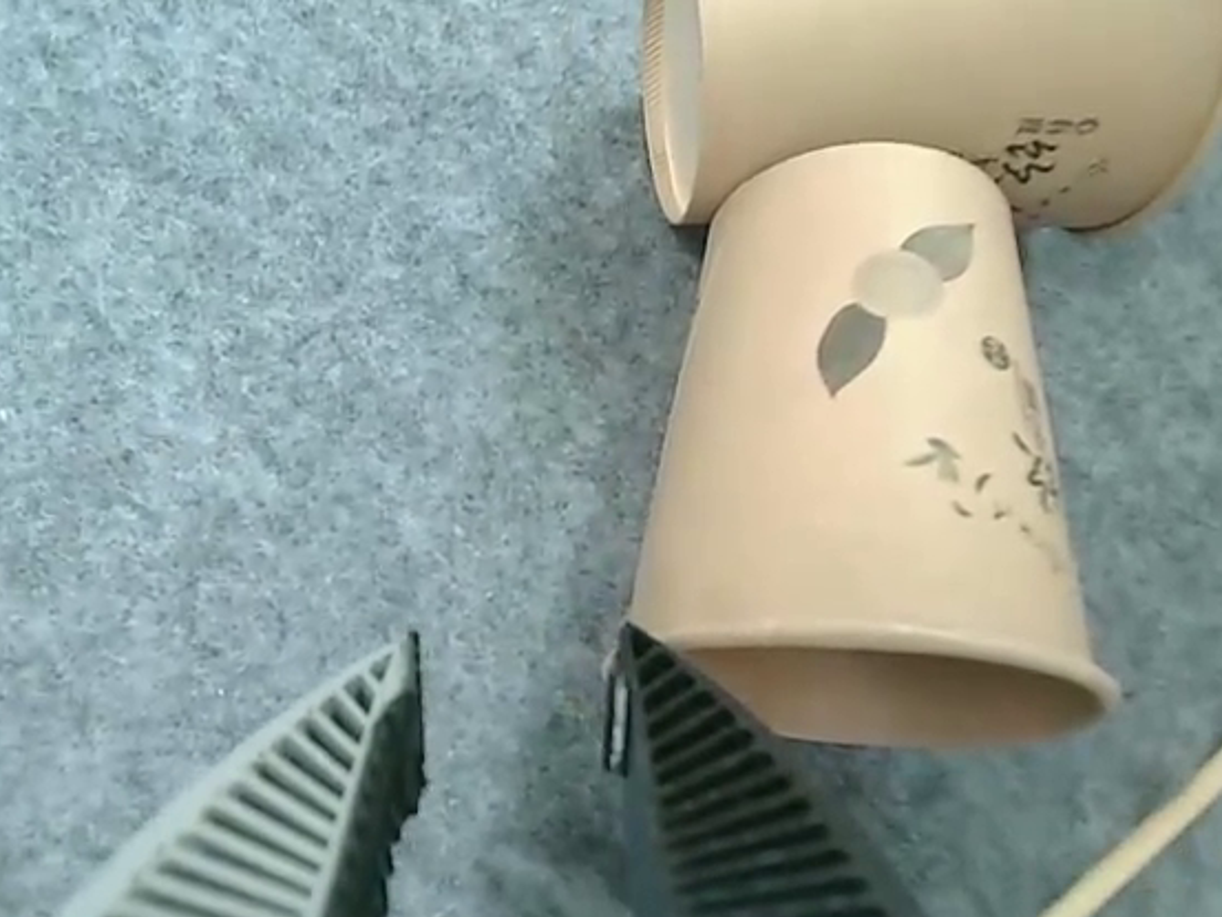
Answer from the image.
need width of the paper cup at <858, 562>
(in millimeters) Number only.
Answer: 55
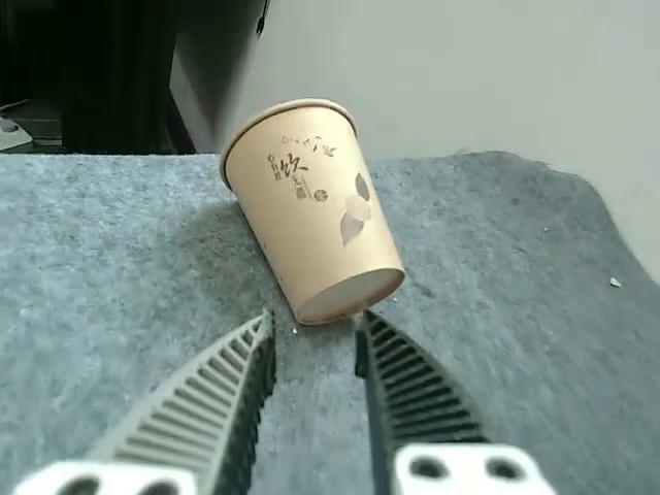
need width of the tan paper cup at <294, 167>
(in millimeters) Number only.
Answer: 56
